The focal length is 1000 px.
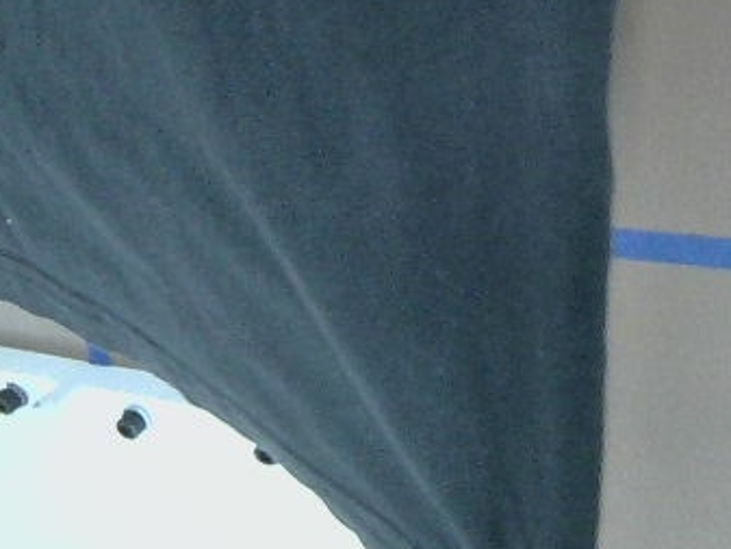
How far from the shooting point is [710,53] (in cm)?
23.3

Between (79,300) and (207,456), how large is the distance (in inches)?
3.32

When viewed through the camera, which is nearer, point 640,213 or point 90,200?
point 640,213

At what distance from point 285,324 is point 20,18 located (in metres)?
0.114

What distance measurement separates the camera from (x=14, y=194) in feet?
1.041

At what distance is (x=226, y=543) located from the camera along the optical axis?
395 mm

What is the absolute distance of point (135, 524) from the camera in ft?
1.310

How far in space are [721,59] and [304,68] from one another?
0.336 feet

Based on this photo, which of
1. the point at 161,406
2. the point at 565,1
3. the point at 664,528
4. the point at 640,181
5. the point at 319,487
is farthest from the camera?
the point at 161,406

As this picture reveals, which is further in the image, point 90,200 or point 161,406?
point 161,406

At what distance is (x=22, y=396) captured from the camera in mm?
417

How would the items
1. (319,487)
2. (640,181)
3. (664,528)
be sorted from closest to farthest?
(640,181) < (319,487) < (664,528)

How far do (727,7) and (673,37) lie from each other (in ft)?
0.049

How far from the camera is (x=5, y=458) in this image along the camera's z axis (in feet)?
1.461

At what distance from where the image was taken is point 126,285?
0.311 meters

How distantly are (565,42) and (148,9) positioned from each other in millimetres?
110

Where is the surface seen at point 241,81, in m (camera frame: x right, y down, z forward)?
(-0.031, -0.049, 0.257)

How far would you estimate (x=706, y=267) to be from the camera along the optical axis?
0.267m

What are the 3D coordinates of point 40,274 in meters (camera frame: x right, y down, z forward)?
(-0.104, -0.001, 0.337)

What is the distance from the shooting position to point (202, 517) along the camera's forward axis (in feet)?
1.307

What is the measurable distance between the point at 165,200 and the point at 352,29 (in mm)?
77

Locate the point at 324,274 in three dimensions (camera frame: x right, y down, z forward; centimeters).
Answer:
(-1.0, 0.0, 25.7)

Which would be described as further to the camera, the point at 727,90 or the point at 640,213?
the point at 640,213
